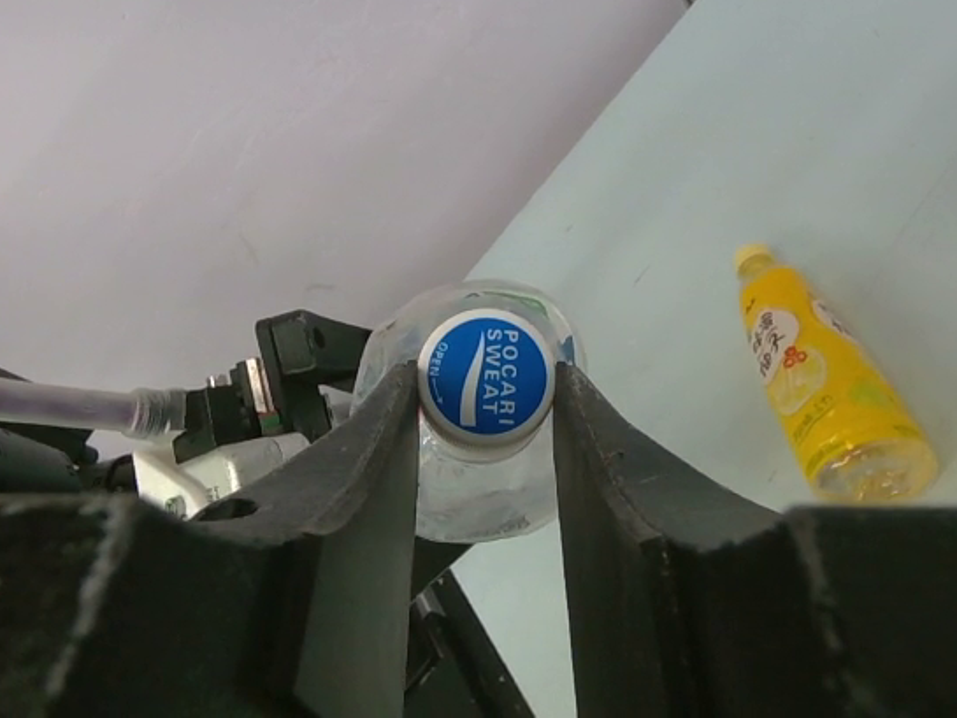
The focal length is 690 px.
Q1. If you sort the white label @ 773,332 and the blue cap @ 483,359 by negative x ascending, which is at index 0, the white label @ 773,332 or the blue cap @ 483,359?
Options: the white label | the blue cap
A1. the white label

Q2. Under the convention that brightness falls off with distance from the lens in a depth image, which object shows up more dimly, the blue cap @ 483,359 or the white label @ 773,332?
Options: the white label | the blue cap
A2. the white label

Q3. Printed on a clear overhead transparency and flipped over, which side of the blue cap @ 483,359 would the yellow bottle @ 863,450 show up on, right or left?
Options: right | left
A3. left

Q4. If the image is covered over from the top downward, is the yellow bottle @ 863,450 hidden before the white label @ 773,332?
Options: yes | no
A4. no

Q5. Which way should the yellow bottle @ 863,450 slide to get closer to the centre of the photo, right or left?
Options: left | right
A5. left

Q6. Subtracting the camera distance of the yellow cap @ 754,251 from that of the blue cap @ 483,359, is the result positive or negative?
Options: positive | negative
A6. negative

